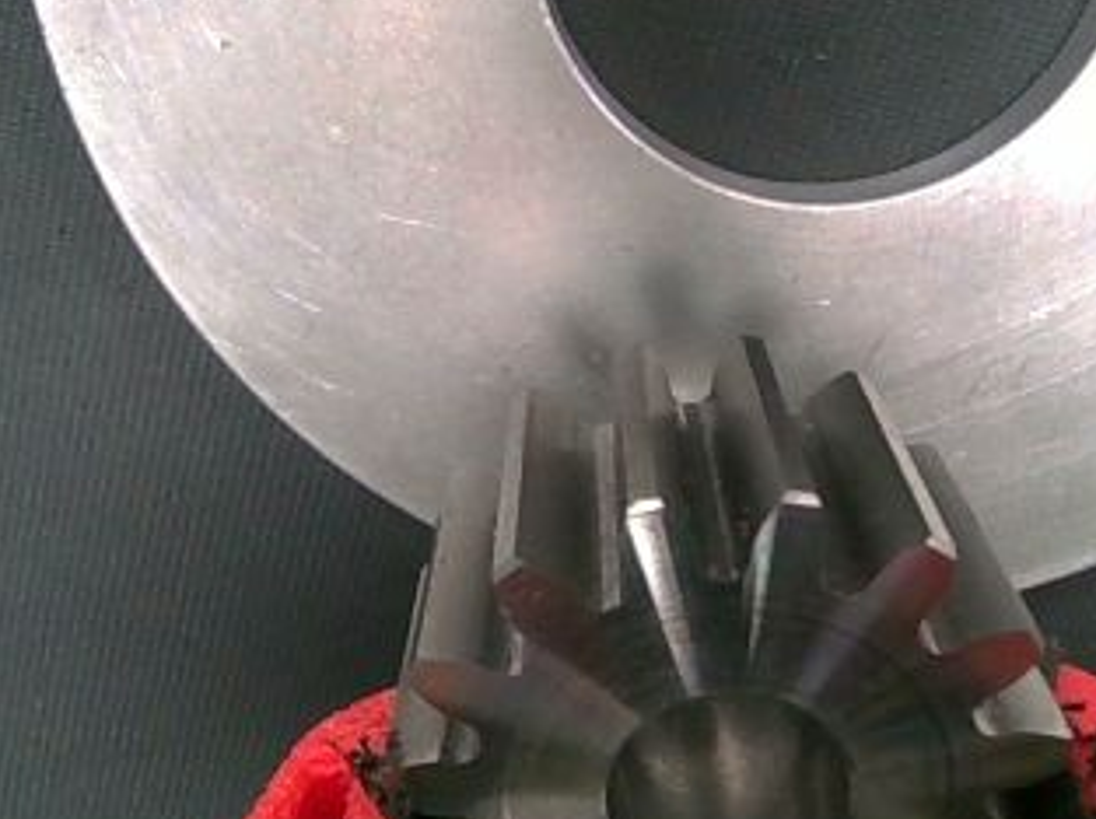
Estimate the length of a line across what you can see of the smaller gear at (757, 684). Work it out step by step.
Real size ~ 3.9 cm
Edge pixels: (400, 740), (1037, 641)
Size in pixels = sqrt((1037 - 400)**2 + (740 - 641)**2) = 645 px
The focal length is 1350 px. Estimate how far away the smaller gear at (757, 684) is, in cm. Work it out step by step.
Distance = focal length * real size / size in pixels = 1350 * 3.9 / 645 = 8.2 cm
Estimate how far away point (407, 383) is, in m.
0.125
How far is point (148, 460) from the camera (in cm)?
13.8
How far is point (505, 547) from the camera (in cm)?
7.9
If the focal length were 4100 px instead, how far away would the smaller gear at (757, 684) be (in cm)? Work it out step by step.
Distance = focal length * real size / size in pixels = 4100 * 3.9 / 645 = 24.8 cm
